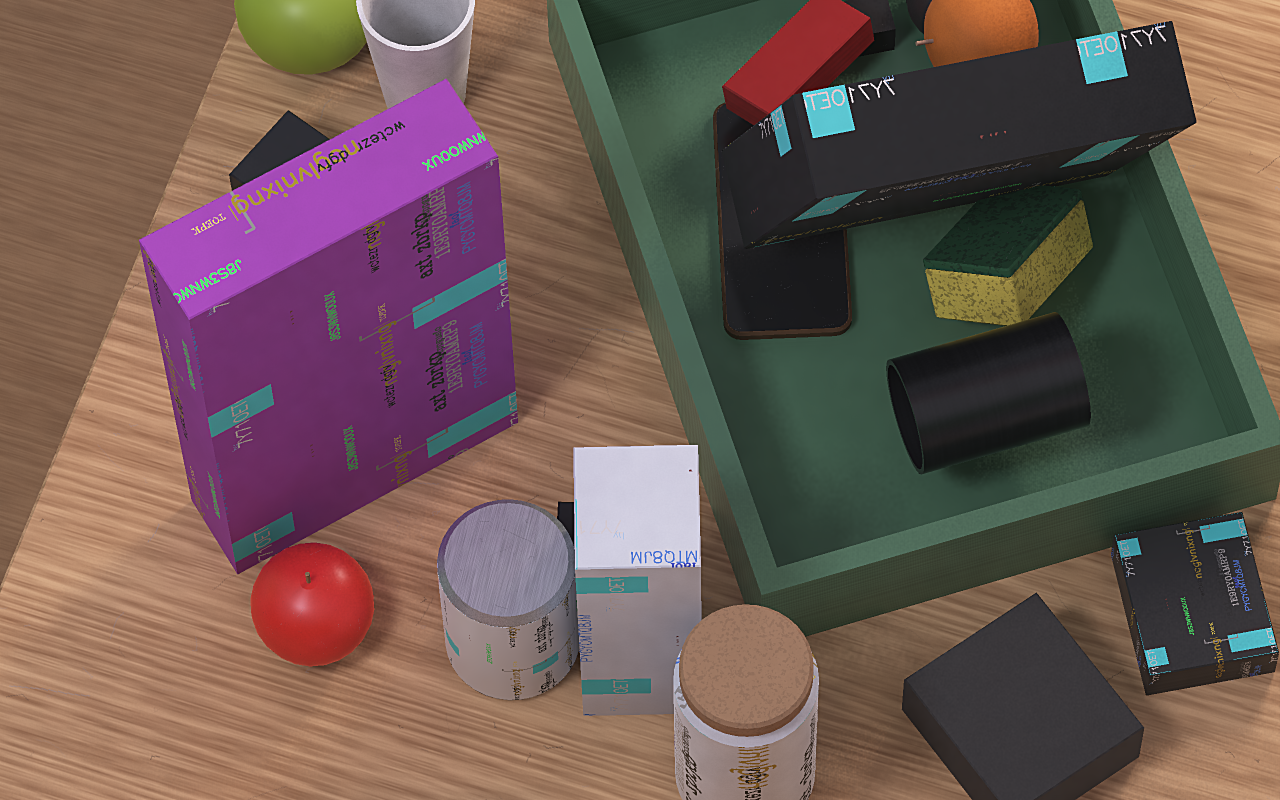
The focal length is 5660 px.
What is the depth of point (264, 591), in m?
3.062
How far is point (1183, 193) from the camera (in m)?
3.135
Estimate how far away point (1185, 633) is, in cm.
307.1
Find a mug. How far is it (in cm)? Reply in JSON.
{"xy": [988, 393], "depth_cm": 306.1}
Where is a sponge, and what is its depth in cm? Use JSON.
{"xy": [1008, 255], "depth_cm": 311.2}
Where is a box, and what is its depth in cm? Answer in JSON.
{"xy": [1194, 603], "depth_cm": 307.9}
